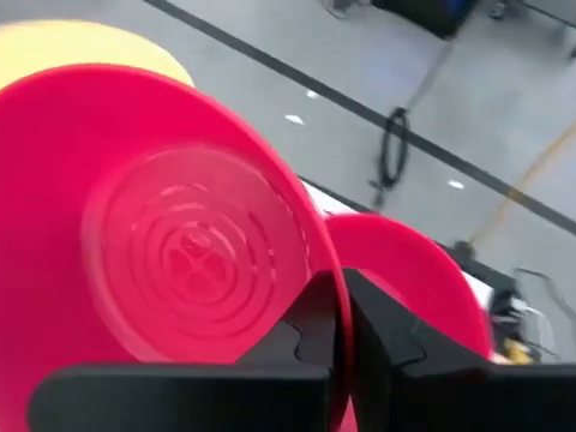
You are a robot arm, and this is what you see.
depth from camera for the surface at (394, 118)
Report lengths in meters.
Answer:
It's about 1.690 m away.
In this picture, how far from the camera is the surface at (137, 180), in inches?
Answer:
5.4 in from the camera.
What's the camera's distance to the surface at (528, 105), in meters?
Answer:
The camera is 1.916 m from the surface at (528, 105).
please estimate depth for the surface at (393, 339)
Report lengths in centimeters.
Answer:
Its depth is about 6.6 cm.
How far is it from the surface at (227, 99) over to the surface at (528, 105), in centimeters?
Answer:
Around 149.4 cm.
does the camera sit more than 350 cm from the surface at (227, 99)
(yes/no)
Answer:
no
